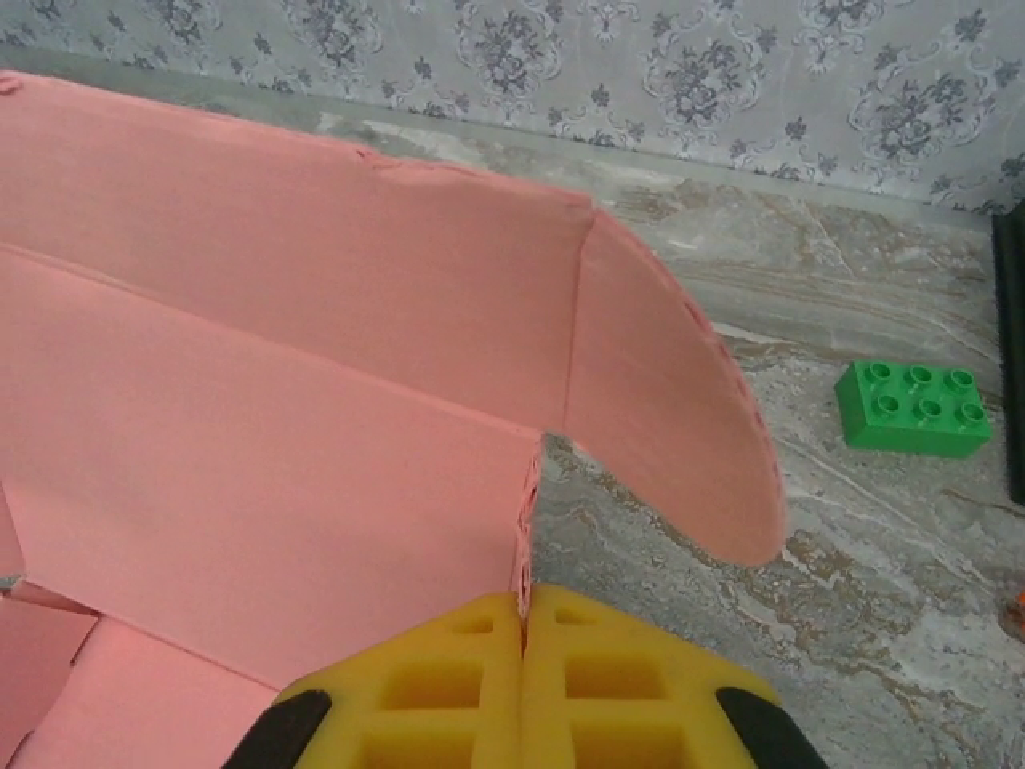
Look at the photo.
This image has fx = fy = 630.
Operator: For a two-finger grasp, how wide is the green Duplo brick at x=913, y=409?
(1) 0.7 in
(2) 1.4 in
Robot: 2
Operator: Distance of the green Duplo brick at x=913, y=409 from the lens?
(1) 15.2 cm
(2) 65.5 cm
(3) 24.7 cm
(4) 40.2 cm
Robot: 3
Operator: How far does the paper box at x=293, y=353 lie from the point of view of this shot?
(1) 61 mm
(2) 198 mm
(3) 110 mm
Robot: 3
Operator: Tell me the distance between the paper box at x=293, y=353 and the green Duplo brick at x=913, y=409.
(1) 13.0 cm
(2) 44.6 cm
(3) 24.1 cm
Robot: 3
